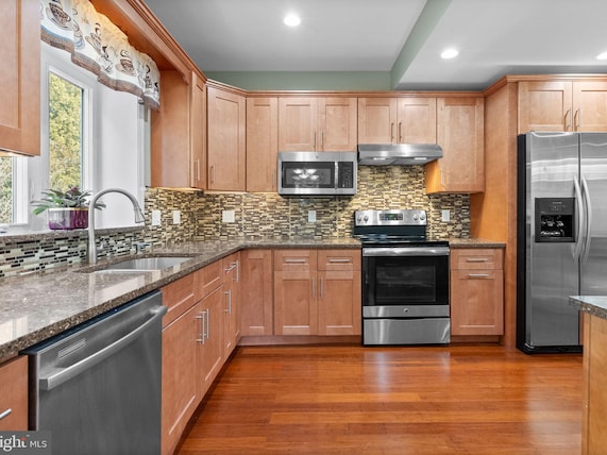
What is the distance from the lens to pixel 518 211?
306 centimetres

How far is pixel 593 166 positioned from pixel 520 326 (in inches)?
55.2

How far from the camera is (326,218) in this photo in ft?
12.5

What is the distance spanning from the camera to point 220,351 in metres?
2.50

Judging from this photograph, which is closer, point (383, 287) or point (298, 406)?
point (298, 406)

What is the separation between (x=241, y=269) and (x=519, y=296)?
2.32m

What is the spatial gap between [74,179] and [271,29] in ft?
5.81

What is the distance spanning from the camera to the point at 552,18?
2253 millimetres

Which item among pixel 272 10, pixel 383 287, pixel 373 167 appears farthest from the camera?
pixel 373 167

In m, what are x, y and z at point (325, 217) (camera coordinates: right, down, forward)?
(0.23, -0.10, 3.81)

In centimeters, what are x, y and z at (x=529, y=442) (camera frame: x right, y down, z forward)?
(111, 106, 182)

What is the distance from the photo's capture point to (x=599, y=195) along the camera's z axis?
289cm

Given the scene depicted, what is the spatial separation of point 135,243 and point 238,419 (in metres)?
1.34

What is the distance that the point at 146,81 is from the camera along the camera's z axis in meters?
2.53

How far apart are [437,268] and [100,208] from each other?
100 inches

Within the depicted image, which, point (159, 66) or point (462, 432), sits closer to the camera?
point (462, 432)

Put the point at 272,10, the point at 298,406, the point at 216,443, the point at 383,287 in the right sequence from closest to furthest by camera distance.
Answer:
the point at 216,443
the point at 298,406
the point at 272,10
the point at 383,287

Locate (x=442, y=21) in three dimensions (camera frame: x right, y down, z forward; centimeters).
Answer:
(86, -127, 230)

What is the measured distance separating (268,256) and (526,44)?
2.50 m

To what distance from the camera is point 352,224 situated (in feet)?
12.4

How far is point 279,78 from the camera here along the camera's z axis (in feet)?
12.4

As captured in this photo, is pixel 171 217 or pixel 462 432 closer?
pixel 462 432

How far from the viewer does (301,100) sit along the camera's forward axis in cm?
352
